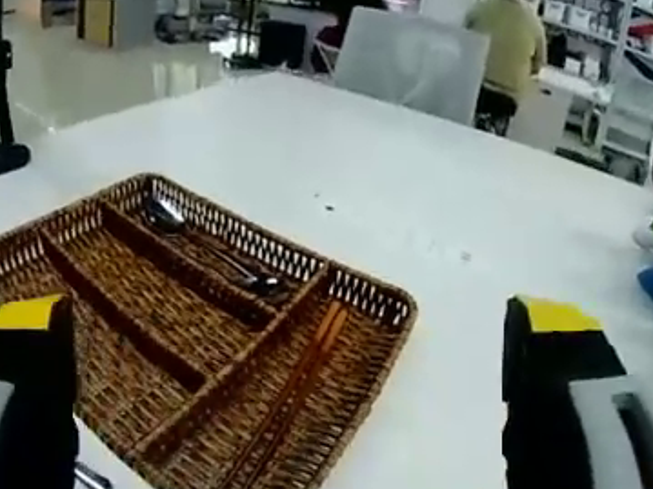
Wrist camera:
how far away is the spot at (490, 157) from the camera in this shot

819 mm.

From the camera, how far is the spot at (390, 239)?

520 mm.

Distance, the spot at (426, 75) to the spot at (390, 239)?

693 mm.

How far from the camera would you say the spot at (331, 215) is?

545 mm.

